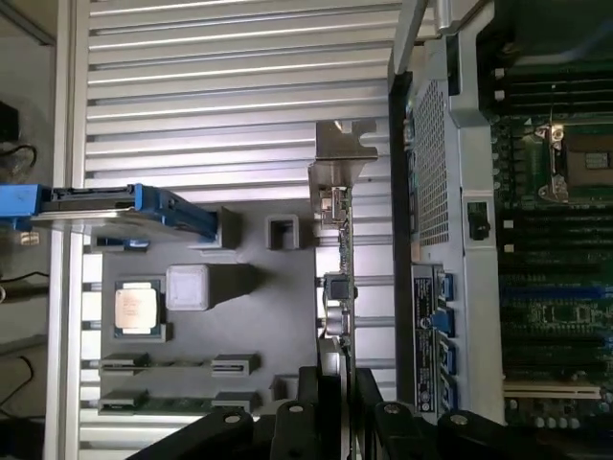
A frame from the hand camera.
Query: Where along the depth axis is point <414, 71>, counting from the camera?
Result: 315 mm
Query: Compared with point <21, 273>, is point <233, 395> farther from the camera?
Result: No
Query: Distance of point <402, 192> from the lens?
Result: 348 mm
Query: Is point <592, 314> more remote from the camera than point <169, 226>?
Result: Yes
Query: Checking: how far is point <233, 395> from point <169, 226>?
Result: 179 mm
